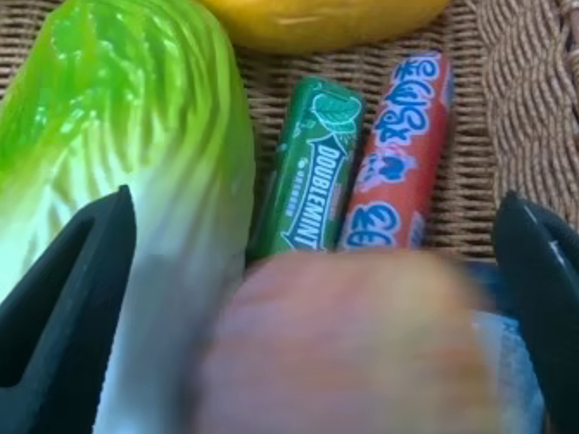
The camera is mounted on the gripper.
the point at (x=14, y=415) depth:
7.5 cm
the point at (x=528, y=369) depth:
17.2 cm
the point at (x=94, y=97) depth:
15.1 cm
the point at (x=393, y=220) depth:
20.6 cm
